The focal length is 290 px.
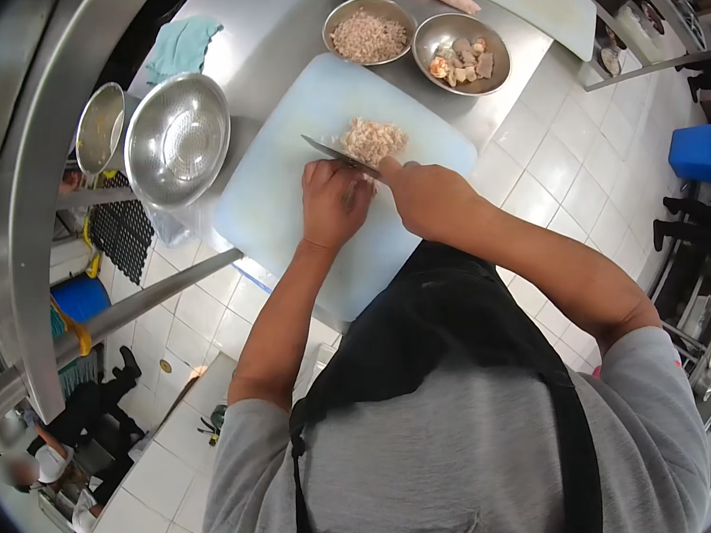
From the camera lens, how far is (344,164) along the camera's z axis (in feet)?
1.404

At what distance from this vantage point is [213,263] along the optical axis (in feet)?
1.451

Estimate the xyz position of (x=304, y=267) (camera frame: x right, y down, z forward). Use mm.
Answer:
(-75, 1, 419)

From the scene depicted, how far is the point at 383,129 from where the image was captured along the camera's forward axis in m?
0.434

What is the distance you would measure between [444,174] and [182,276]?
37.0cm

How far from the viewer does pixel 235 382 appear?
0.337 metres

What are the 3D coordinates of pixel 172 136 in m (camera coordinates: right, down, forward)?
(-0.368, -0.252, 0.452)

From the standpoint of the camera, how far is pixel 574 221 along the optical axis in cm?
126.2

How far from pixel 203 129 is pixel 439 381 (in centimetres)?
54.9

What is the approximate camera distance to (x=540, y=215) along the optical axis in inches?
49.40

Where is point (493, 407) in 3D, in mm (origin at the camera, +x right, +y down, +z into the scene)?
(99, 104, 177)

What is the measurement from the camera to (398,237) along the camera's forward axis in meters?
0.484

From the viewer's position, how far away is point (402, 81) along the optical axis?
1.465 ft

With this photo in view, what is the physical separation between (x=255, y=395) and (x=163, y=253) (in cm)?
146.8

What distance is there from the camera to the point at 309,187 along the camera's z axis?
417 millimetres
